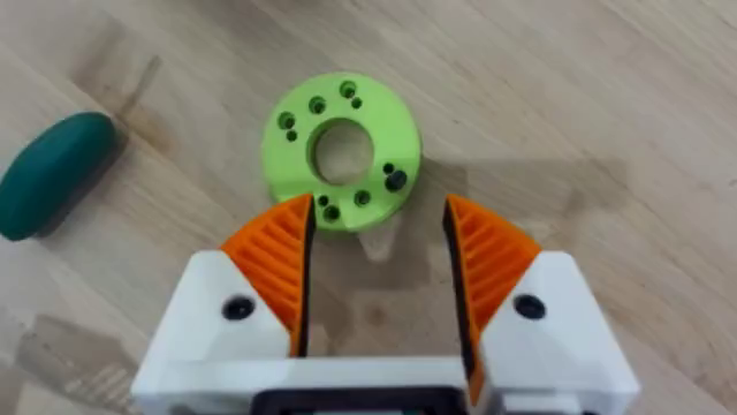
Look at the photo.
What depth does the camera see the dark green vegetable at x=52, y=173 at? The dark green vegetable at x=52, y=173 sits about 22.8 cm away.
Can you tell how far pixel x=650, y=140 is from the camera? 24.2 cm.
So is pixel x=562, y=366 further from the camera than 4.9 cm, would you say? yes
How far does pixel x=238, y=119 lie from the point of view of this shot? Somewhere near 25.5 cm.
Guess how far pixel x=714, y=363 is from the lens. Looks like 24.1 cm.
Range to pixel x=485, y=121? 24.7 cm.
